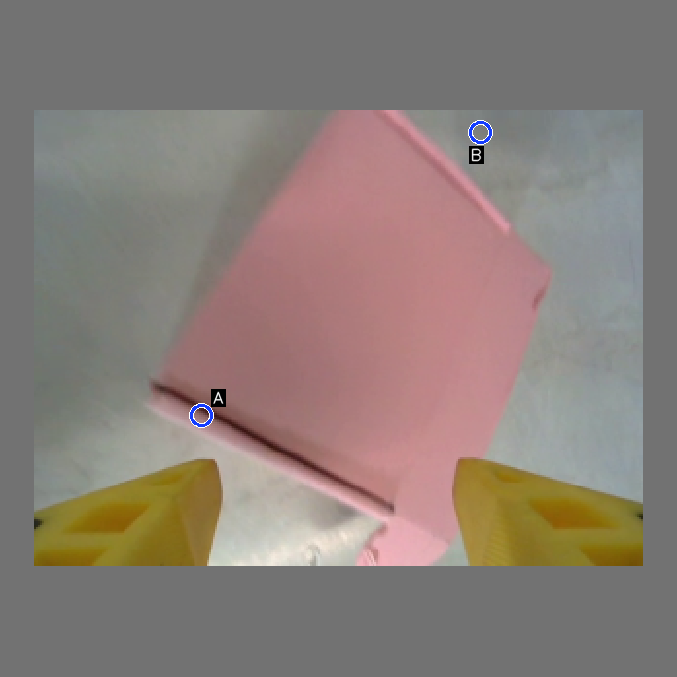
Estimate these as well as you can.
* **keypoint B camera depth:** 0.243 m
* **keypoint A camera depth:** 0.119 m
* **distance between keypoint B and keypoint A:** 0.246 m
